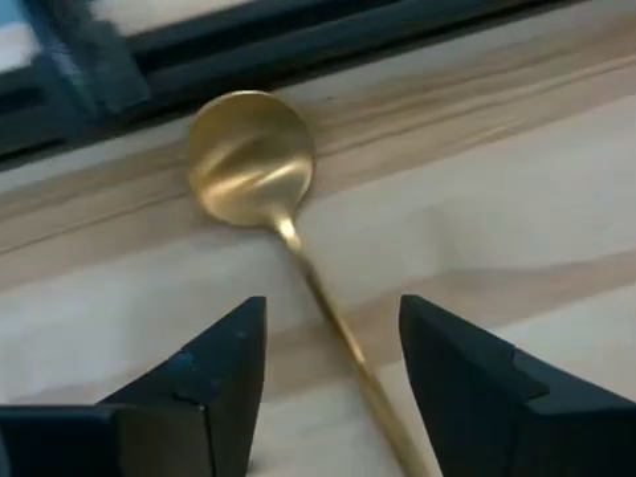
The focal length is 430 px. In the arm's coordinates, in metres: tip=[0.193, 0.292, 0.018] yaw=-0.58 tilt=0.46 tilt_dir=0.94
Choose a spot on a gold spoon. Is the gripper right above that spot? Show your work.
Gold spoon: at (270, 199)
Spot straight below the gripper: (326, 310)
Offset right in the picture ~ -0.019 m
Offset up in the picture ~ 0.038 m
Picture right, in the arm's axes = (cos(yaw), sin(yaw)) = (cos(-0.58), sin(-0.58)) = (0.836, -0.548)
Picture up, in the arm's axes = (-sin(yaw), cos(yaw)) = (0.548, 0.836)
Move = offset right * picture right + offset up * picture up = -0.019 * (0.836, -0.548) + 0.038 * (0.548, 0.836) = (0.005, 0.042) m
New position = tip + move = (0.193, 0.292) + (0.005, 0.042) = (0.198, 0.334) m
Distance to move = sqrt(0.005**2 + 0.042**2) = 0.042 m
Lined up (within 0.02 m)? 0.042 >= 0.02, so no
